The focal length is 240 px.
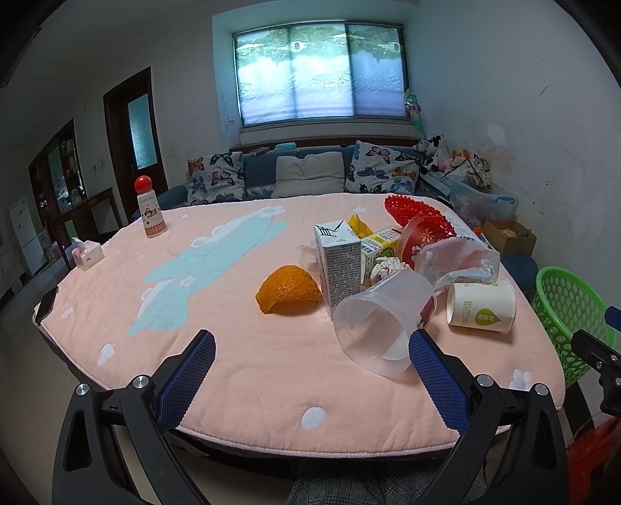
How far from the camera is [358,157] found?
6.030ft

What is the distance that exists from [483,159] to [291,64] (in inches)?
91.50

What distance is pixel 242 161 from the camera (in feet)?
6.304

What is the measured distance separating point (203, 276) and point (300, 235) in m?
0.222

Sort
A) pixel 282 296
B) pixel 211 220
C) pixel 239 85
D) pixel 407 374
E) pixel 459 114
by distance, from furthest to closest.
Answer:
1. pixel 239 85
2. pixel 459 114
3. pixel 211 220
4. pixel 282 296
5. pixel 407 374

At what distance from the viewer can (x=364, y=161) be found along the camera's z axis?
5.954 ft

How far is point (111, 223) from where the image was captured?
2.450 meters

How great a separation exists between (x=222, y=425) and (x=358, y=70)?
3138 mm

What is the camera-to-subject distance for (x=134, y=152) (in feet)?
7.364

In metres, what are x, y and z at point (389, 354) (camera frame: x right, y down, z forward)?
(0.089, 0.099, 0.242)

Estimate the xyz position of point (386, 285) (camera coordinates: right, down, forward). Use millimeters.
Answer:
(75, 20, 224)

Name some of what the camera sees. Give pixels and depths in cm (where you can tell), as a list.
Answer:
- pink table [240, 349]: 26.6 cm
- grey milk carton [337, 260]: 25.2 cm
- clear plastic cup [382, 322]
- white paper cup [481, 305]: 22.1 cm
- orange peel [289, 289]: 30.6 cm
- green basket [571, 306]

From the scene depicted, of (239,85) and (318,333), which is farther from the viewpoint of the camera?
(239,85)

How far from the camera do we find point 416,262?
0.298 meters

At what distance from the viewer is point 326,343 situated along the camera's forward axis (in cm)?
26.7

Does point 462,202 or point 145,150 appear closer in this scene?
point 462,202

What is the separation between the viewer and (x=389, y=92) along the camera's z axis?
217.7 cm

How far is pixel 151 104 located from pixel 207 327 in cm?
279.0
